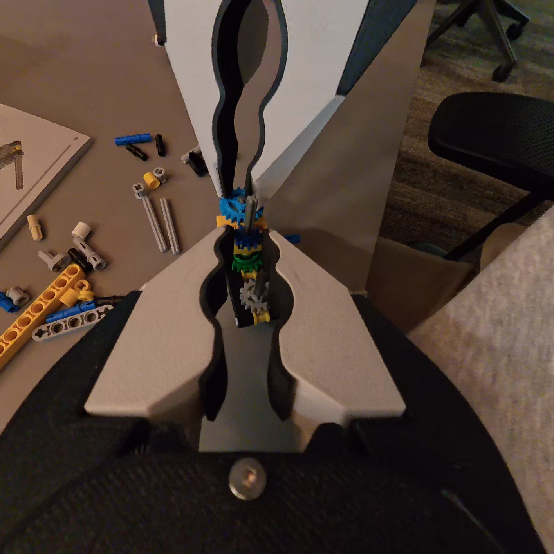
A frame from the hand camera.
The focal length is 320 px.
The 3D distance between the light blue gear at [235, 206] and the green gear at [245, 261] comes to 0.027 m.
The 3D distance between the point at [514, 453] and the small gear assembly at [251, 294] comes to 0.108 m.
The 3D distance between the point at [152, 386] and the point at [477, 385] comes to 0.111 m.
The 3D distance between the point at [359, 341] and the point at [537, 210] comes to 1.312 m.
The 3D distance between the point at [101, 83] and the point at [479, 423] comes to 0.295 m.
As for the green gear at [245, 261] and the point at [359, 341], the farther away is the green gear at [245, 261].
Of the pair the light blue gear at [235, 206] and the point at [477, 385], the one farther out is the light blue gear at [235, 206].
